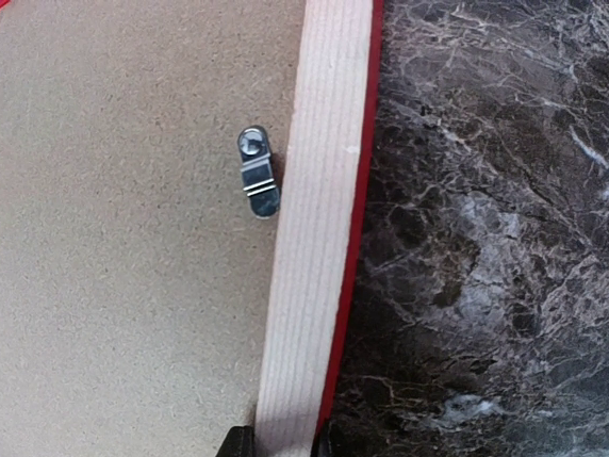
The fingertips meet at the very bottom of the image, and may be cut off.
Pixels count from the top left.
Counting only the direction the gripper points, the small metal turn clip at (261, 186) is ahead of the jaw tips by 26 mm.
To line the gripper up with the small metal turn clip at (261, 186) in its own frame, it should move 6 mm to the left and 64 mm up.
